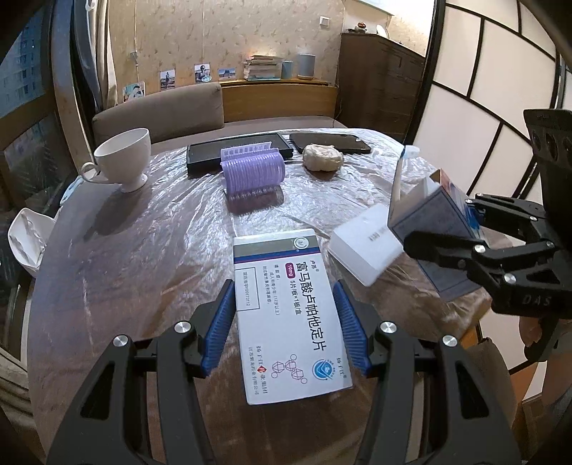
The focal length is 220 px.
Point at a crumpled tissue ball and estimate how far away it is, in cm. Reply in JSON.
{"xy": [321, 158], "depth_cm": 27.0}
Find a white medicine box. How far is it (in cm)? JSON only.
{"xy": [289, 321], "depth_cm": 9.4}
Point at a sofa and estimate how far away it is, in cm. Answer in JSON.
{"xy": [161, 114], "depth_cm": 110.2}
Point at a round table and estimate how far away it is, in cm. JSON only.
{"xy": [143, 251], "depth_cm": 17.8}
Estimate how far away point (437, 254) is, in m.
0.099
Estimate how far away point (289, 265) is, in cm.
11.2
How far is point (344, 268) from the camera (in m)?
0.183
